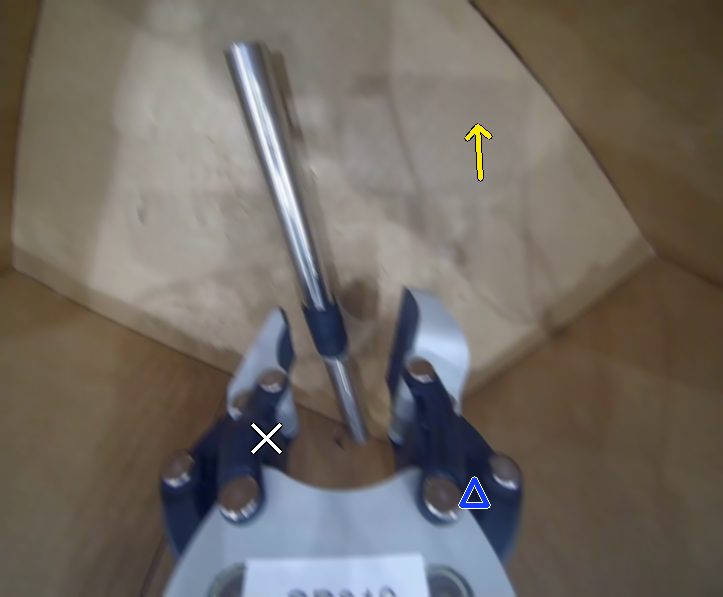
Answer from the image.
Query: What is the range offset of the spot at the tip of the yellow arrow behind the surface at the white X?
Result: 6.3 centimeters
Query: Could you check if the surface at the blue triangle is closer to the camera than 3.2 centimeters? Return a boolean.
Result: false
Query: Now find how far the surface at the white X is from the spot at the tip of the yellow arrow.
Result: 17.5 centimeters
